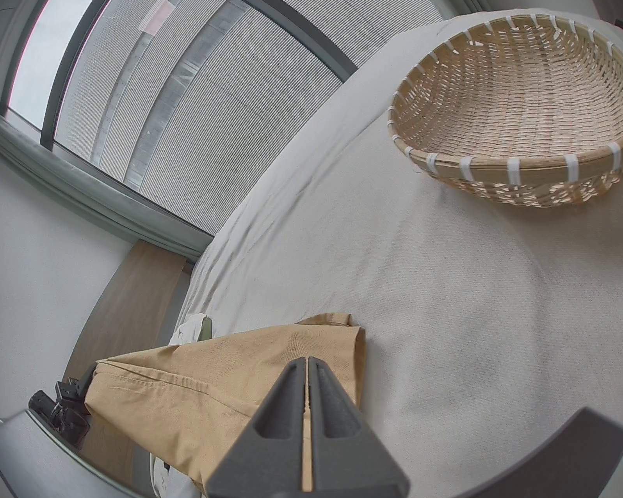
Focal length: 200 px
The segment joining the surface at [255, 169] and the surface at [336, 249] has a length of 112 cm.
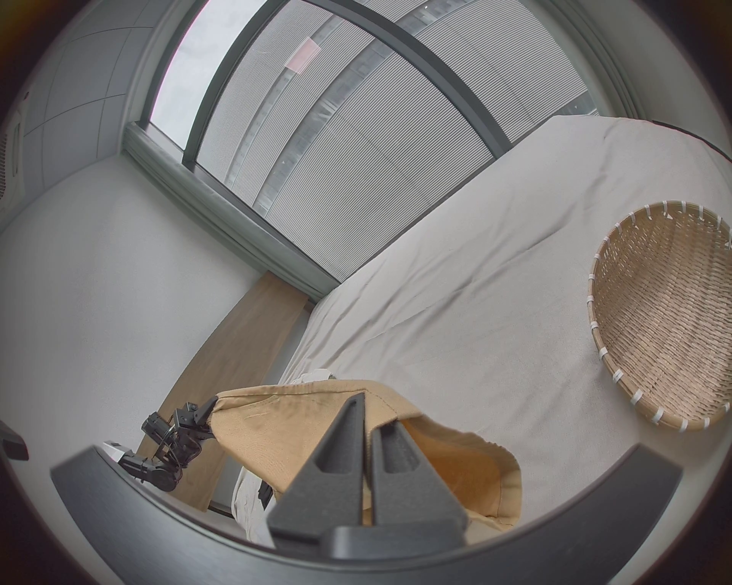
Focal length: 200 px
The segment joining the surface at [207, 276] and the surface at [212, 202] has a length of 52 cm.
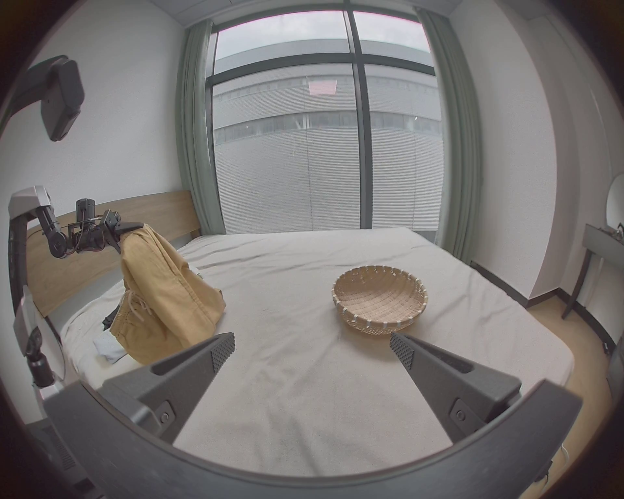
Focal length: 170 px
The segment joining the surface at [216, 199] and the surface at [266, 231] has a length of 58 cm.
